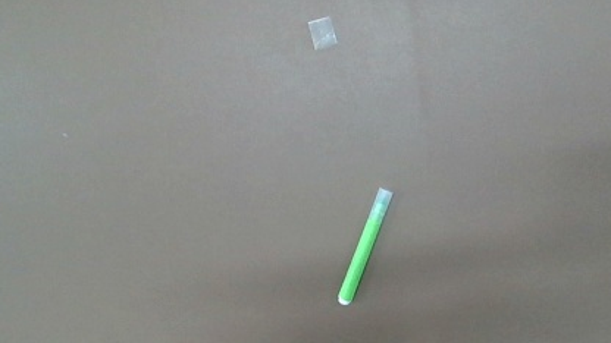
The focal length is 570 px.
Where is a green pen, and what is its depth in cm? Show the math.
Pixel: (364, 245)
Edges: (342, 304), (386, 189)
Apparent size = sqrt((386 - 342)^2 + (304 - 189)^2) = 123 px
True size ≈ 13.4 cm
Distance = focal length * true size / apparent size = 570 * 13.4 / 123 = 62.1 cm
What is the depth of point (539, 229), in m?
0.604
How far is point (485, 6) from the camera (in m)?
0.585
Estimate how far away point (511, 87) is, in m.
0.592
